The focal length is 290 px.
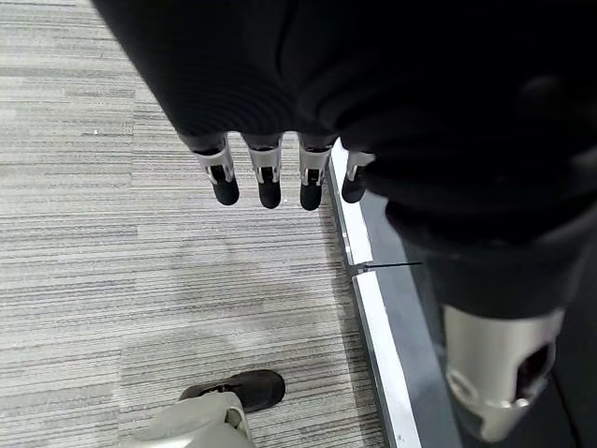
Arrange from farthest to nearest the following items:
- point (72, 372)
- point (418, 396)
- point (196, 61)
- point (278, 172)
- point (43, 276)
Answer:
point (43, 276), point (72, 372), point (418, 396), point (278, 172), point (196, 61)

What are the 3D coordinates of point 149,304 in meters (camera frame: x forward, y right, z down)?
(0.559, -0.288, 0.156)

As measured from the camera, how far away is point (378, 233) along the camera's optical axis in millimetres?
538

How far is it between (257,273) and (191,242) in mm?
156

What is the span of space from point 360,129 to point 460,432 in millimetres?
558

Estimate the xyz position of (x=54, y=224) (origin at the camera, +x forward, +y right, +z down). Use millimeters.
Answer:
(589, -485, 2)

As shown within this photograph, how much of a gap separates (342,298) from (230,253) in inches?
10.35

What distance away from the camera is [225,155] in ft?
0.43

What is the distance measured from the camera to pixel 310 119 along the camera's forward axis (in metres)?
0.08

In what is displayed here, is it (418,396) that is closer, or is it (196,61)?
(196,61)

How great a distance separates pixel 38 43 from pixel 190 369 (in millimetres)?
904

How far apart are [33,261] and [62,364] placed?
20.4cm

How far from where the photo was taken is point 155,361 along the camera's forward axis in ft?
1.71

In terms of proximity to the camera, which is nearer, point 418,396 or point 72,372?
point 418,396

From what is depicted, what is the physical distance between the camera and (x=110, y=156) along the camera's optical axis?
26.53 inches

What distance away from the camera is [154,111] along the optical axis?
749 mm

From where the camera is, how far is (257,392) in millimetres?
504

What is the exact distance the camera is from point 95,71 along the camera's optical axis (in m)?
0.77

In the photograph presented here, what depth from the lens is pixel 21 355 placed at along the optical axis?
487 millimetres

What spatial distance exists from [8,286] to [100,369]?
0.23 m

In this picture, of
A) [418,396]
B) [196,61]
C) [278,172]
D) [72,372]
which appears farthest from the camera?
[72,372]

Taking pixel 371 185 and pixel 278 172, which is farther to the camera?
pixel 278 172

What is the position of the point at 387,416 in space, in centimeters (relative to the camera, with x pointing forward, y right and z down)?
(41.9, 13.5, 29.1)
